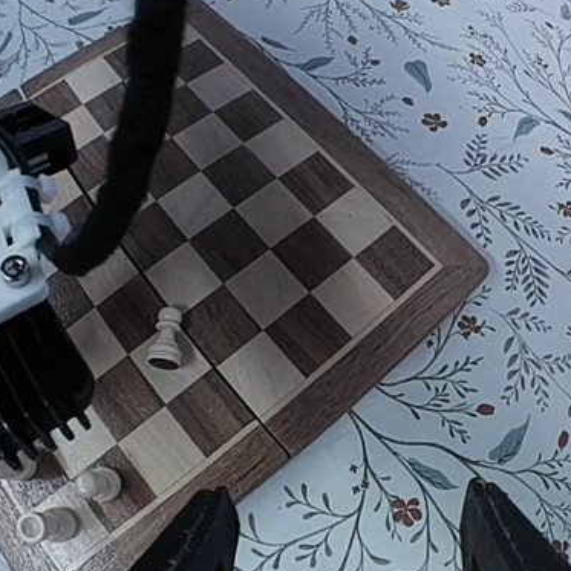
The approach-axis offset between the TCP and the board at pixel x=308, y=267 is 168 mm.
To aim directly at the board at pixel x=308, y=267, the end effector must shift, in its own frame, down.
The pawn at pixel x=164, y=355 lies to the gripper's left.
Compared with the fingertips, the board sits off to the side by 16 mm to the left.
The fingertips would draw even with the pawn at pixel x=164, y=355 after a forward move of 114 mm.
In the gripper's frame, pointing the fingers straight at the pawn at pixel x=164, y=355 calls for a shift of 77 mm to the left and 50 mm down.
